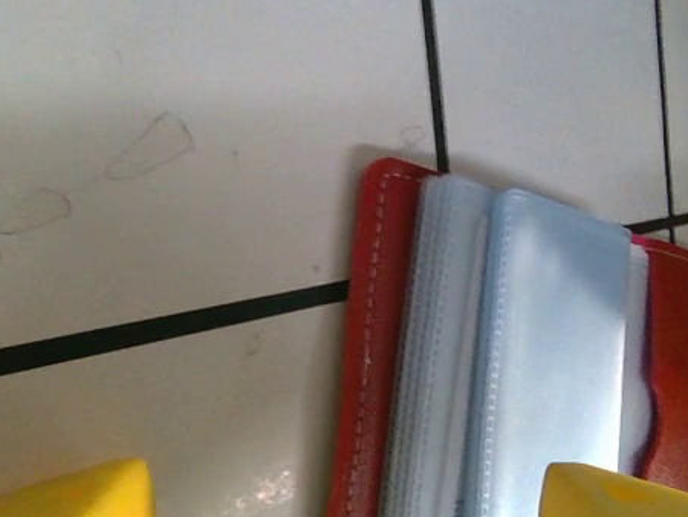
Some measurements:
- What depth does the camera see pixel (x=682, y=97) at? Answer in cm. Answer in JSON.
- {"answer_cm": 19.8}
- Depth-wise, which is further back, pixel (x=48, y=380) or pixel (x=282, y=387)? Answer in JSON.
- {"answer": "pixel (x=282, y=387)"}
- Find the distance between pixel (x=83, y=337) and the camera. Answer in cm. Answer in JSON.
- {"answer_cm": 9.2}
